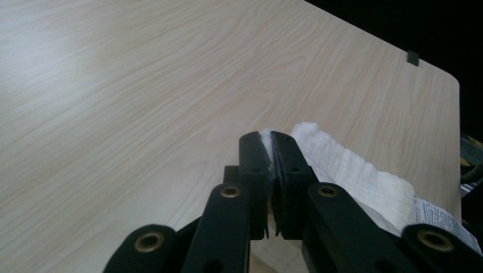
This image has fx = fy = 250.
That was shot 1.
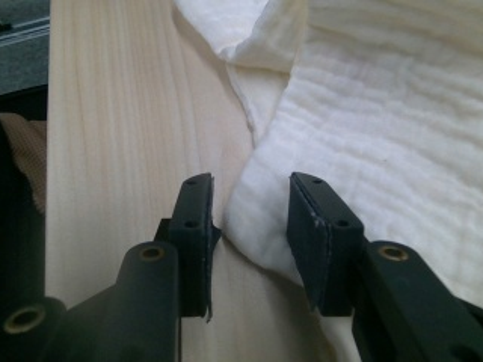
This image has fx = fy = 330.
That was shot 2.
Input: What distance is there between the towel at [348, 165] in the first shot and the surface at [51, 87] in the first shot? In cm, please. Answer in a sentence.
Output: The segment joining the towel at [348, 165] in the first shot and the surface at [51, 87] in the first shot has a length of 27.3 cm.
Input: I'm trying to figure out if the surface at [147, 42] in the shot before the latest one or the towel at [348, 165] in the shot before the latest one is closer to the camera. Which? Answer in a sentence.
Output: Of the surface at [147, 42] in the shot before the latest one and the towel at [348, 165] in the shot before the latest one, the shallower in depth is the towel at [348, 165] in the shot before the latest one.
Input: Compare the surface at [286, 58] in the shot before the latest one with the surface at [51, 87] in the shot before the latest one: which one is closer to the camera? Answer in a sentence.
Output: Depth-wise, of the surface at [286, 58] in the shot before the latest one and the surface at [51, 87] in the shot before the latest one, the nearer is the surface at [51, 87] in the shot before the latest one.
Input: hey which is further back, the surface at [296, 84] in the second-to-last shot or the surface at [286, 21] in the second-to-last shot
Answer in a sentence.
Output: Looking at the surface at [296, 84] in the second-to-last shot and the surface at [286, 21] in the second-to-last shot, the one further back is the surface at [286, 21] in the second-to-last shot.
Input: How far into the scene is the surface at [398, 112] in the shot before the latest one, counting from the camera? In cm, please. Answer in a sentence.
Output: The estimated depth of the surface at [398, 112] in the shot before the latest one from the camera is 33.7 cm.
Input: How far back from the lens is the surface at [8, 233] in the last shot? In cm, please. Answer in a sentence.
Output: The z-distance from the camera to the surface at [8, 233] in the last shot is 18.5 cm.
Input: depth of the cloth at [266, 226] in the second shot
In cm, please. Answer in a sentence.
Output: The camera sees the cloth at [266, 226] in the second shot at a depth of 11.3 cm.
